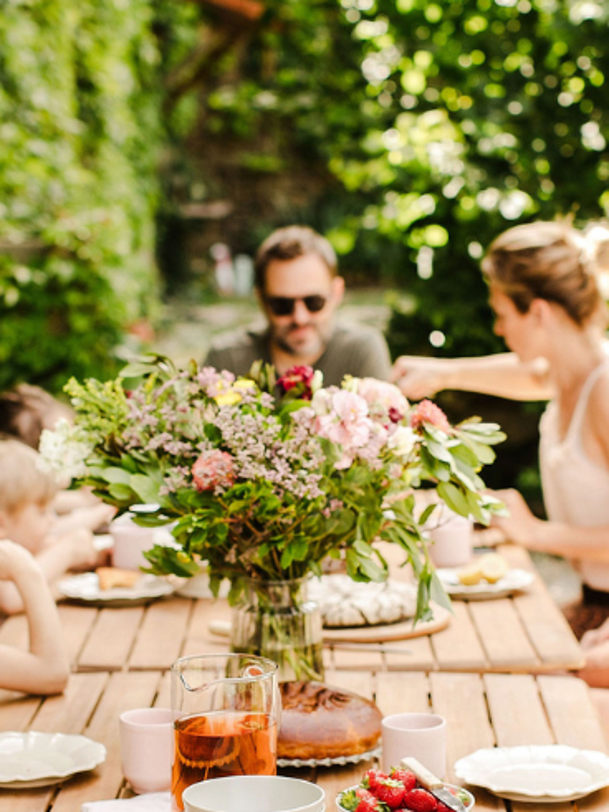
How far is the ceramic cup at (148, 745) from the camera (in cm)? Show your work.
Opposite edges: (145, 708), (149, 793)
Actual size ≈ 10.4 cm
Apparent size = √((149 − 145)² + (793 − 708)²) = 85 px
Focal length ≈ 1220 px
Depth = focal length × actual size ÷ apparent size = 1220 × 10.4 ÷ 85 = 149.3 cm
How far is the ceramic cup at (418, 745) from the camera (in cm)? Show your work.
Opposite edges: (439, 715), (439, 779)
Actual size ≈ 7.8 cm
Apparent size = 779 − 715 = 64 px
Depth = focal length × actual size ÷ apparent size = 1220 × 7.8 ÷ 64 = 148.7 cm
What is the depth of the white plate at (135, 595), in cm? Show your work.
Opposite edges: (57, 587), (173, 592)
Actual size ≈ 23.8 cm
Apparent size = √((173 − 57)² + (592 − 587)²) = 116 px
Depth = focal length × actual size ÷ apparent size = 1220 × 23.8 ÷ 116 = 250.3 cm
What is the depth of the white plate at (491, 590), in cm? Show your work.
Opposite edges: (440, 581), (533, 580)
Actual size ≈ 19.0 cm
Apparent size = √((533 − 440)² + (581 − 580)²) = 93 px
Depth = focal length × actual size ÷ apparent size = 1220 × 19.0 ÷ 93 = 249.2 cm
